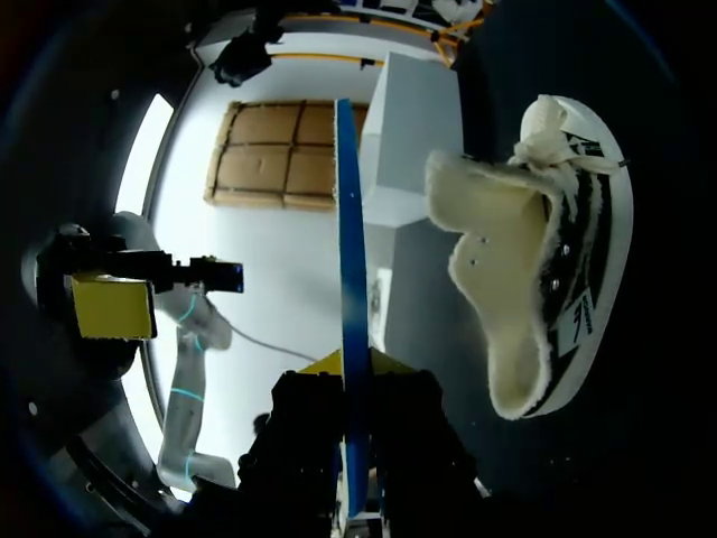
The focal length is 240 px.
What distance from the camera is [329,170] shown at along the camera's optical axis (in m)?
1.379

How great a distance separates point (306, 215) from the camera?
4.939ft

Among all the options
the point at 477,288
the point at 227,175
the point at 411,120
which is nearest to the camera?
the point at 477,288

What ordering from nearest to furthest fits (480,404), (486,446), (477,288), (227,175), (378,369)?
(378,369), (477,288), (486,446), (480,404), (227,175)

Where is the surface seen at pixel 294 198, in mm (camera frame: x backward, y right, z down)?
(-1375, -392, -406)

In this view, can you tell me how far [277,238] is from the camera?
4.896 feet

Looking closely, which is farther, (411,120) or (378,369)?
(411,120)

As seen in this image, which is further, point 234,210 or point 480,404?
point 234,210

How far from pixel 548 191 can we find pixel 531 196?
0.172 ft

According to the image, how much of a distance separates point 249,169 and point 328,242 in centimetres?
73.0

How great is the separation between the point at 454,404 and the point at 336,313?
4.335 feet

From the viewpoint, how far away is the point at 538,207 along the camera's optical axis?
0.135m

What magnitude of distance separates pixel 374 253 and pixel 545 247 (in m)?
1.482

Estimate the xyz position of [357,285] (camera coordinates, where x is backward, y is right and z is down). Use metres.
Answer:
(-0.083, 0.000, 0.007)

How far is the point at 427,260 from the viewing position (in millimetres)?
457

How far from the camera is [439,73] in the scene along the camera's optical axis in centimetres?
31.5

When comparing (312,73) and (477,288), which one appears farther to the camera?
(312,73)

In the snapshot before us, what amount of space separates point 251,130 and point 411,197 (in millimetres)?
1541

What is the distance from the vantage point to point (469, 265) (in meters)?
0.156

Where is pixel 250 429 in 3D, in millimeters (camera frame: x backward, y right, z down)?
(-1477, -899, 1369)

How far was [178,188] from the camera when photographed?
1.378 metres

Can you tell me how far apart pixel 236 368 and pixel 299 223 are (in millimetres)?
1148

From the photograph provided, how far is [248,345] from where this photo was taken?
1480mm
